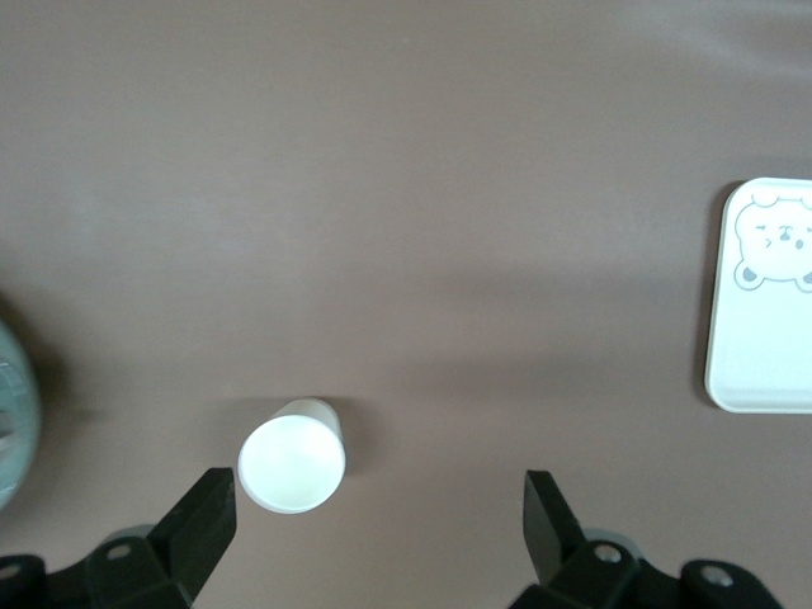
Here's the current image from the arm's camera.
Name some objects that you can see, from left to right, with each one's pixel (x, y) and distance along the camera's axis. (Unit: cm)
- light green round container: [19, 405], 38.0 cm
- white cup: [294, 461], 36.7 cm
- white rectangular tray: [760, 347], 47.3 cm

